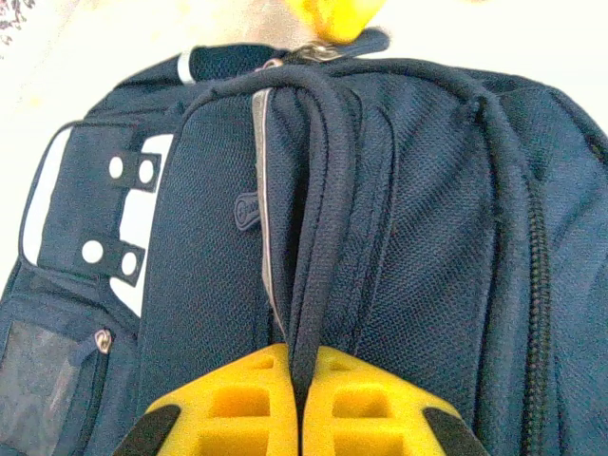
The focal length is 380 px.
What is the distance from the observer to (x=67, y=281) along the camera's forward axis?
26.5 cm

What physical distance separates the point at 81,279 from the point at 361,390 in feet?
0.818

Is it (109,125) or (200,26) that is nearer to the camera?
(109,125)

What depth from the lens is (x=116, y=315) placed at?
0.243 m

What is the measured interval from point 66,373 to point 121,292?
0.079 metres

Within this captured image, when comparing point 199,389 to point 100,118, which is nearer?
point 199,389

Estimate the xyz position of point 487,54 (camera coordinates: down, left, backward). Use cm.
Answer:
(-12.8, -13.8, -26.8)

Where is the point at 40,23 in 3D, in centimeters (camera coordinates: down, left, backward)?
(-28.1, 34.8, -50.0)

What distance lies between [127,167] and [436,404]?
24.6cm

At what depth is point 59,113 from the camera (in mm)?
451

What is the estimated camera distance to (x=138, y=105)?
0.276 metres

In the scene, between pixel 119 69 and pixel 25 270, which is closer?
pixel 25 270

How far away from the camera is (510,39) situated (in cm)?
26.5

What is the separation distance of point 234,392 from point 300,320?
0.019 metres

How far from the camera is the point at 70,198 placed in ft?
0.913

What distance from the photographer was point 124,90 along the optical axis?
11.63 inches

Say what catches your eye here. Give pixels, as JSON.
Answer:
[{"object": "bag", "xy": [427, 238]}]

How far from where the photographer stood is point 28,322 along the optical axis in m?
0.278
